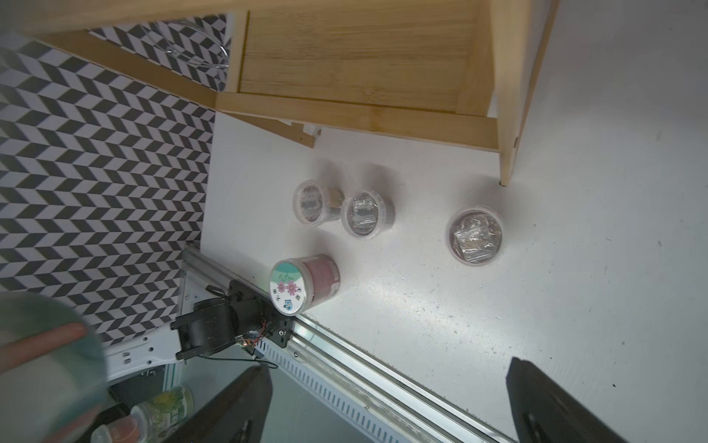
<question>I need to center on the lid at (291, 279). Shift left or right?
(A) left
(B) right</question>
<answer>(A) left</answer>
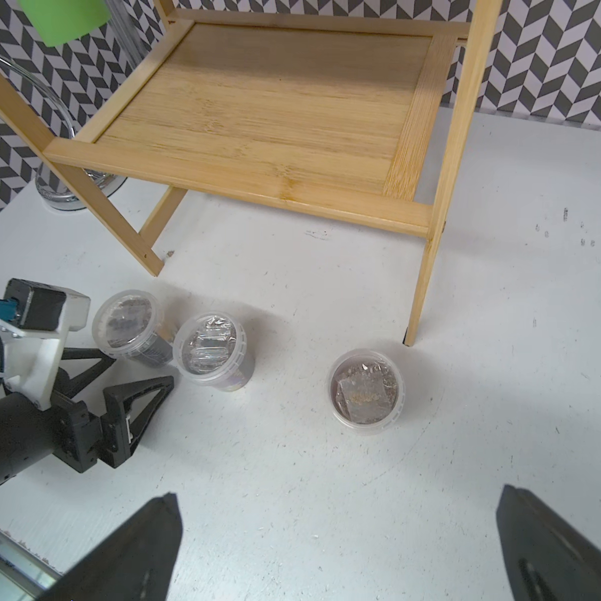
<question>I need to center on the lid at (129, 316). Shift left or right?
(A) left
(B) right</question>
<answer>(A) left</answer>
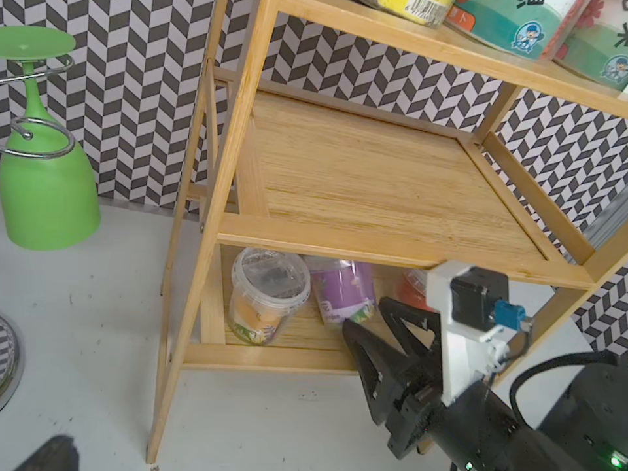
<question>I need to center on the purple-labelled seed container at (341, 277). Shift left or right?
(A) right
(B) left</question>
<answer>(A) right</answer>
